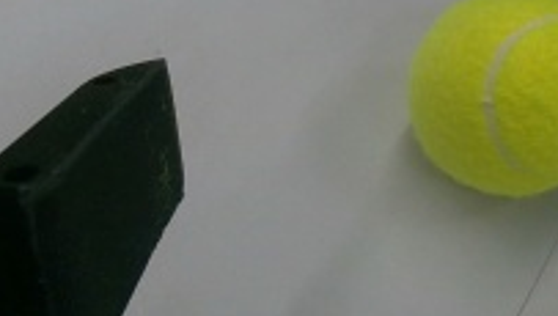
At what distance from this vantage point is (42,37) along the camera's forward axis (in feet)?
0.758

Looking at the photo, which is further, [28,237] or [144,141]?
[144,141]

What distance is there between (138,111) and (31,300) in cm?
3.0

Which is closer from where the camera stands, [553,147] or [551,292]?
[553,147]

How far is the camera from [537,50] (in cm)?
15.3

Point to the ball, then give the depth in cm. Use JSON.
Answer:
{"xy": [515, 92], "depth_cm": 15.3}

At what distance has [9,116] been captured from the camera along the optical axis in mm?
213

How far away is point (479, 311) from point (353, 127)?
0.077m

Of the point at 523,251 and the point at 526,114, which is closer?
the point at 526,114

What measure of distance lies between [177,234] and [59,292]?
0.381 feet

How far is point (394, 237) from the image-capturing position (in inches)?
7.55

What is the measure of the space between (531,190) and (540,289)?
0.036m

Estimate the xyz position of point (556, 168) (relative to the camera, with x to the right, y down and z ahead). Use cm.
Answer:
(8.0, 0.3, 16.1)

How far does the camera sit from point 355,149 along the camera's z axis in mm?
209

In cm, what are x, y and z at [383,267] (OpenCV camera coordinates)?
(3.3, 3.5, 18.6)

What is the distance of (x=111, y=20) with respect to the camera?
0.775ft

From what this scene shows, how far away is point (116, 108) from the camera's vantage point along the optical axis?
0.087 meters

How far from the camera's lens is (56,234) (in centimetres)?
7.3
